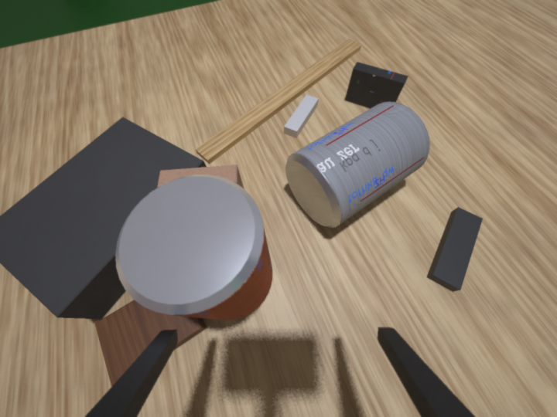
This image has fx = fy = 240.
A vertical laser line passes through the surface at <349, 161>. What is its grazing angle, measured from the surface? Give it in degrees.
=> 75°.
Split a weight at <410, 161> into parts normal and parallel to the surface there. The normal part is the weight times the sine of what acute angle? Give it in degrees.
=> 28°.
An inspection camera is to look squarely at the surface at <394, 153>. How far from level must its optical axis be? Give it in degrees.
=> 53°.
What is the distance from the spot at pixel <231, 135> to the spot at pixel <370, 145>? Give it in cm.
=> 16.3 centimetres.
